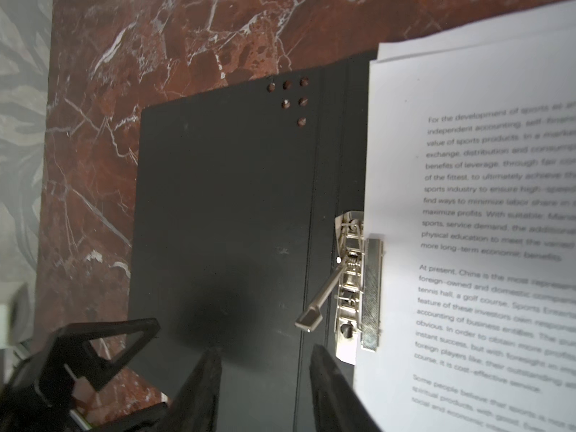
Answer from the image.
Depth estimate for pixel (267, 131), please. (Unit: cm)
Looking through the camera, pixel (267, 131) is about 21.2 centimeters away.
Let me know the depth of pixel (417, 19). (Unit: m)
The distance from the camera to pixel (417, 19) is 0.170 meters.
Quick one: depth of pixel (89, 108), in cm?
The range from the camera to pixel (89, 108) is 34.9 centimeters.
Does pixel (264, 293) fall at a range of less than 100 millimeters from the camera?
no
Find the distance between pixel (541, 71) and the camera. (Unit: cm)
Pixel (541, 71) sits 14.3 centimeters from the camera.
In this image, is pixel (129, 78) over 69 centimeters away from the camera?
no
